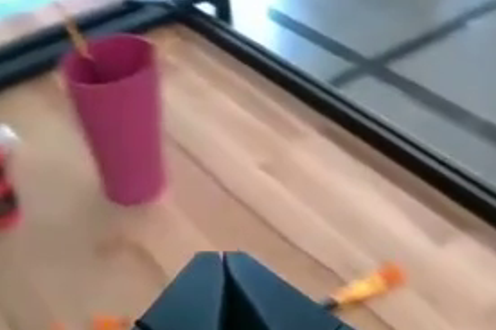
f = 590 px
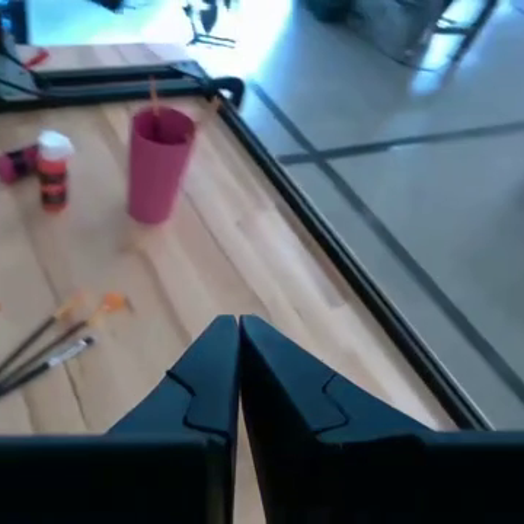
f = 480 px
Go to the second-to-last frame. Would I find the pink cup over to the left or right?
left

